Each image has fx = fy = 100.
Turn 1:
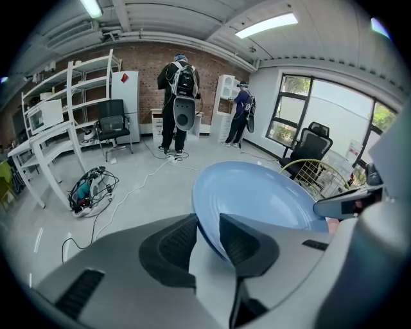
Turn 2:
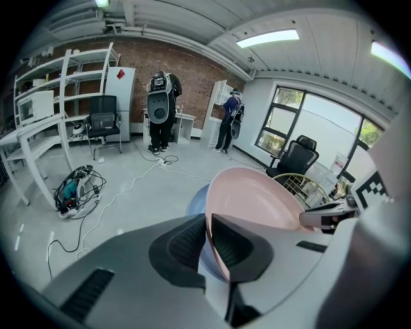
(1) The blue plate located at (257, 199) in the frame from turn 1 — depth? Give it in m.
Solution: I'd say 0.16 m.
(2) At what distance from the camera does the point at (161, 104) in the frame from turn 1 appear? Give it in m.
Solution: 2.09 m from the camera.
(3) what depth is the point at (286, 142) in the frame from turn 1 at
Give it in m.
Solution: Its depth is about 2.33 m.
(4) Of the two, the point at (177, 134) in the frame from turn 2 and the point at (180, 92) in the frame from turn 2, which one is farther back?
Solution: It's the point at (177, 134) in the frame from turn 2.
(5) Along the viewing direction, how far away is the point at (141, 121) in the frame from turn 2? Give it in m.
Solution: Roughly 2.05 m.
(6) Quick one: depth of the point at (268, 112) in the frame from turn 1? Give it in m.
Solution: About 2.41 m.
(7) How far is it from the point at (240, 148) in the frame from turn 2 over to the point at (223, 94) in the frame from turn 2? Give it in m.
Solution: ~1.85 m
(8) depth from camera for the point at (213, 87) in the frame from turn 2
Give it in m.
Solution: Looks like 2.41 m.
